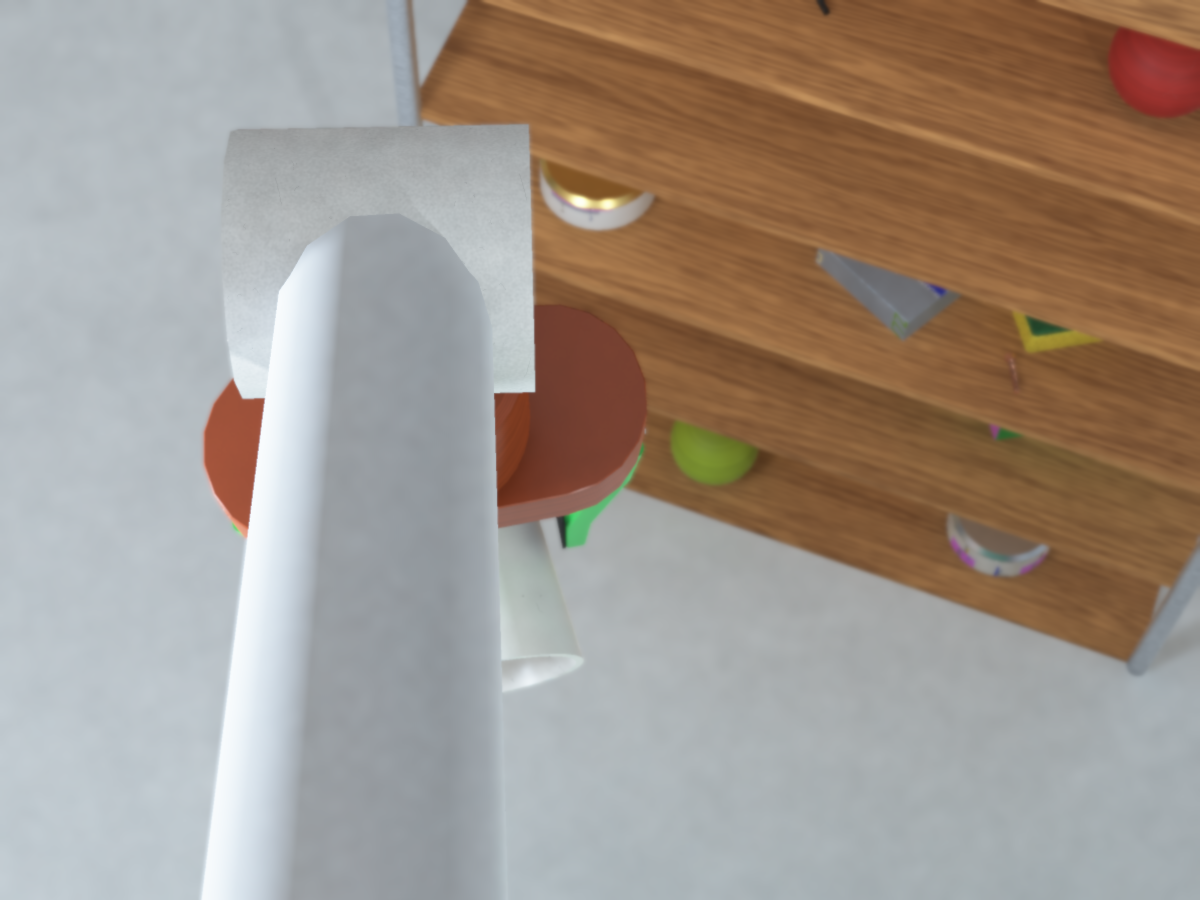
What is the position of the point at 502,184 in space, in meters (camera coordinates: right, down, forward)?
(-0.021, -0.058, 0.465)

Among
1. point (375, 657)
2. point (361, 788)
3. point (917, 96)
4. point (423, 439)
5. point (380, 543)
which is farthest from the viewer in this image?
point (917, 96)

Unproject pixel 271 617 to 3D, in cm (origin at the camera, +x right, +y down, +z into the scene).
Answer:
(-5.5, 2.8, 35.8)

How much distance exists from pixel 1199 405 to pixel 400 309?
1.149 meters

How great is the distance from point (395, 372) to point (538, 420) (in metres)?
0.211

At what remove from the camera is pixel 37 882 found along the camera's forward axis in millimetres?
1599

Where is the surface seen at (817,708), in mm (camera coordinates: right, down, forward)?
(171, 203, 1678)

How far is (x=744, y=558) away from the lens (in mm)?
1740

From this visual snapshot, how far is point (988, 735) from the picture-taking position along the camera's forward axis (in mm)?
1670

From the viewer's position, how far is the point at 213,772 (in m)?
1.644

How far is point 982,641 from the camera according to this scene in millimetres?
1708

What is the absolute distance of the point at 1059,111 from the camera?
125.5cm

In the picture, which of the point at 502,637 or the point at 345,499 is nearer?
the point at 345,499

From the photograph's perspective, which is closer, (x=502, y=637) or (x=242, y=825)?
(x=242, y=825)

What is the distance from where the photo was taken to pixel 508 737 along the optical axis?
1.662 m

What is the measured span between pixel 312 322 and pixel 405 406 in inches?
1.57

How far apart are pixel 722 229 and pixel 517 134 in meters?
1.081

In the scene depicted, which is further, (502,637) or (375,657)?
(502,637)

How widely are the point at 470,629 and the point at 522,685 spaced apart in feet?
1.423

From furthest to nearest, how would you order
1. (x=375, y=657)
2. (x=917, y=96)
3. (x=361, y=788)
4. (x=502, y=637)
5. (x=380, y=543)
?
1. (x=917, y=96)
2. (x=502, y=637)
3. (x=380, y=543)
4. (x=375, y=657)
5. (x=361, y=788)

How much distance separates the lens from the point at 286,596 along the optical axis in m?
0.361

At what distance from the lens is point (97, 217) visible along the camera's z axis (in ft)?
6.198
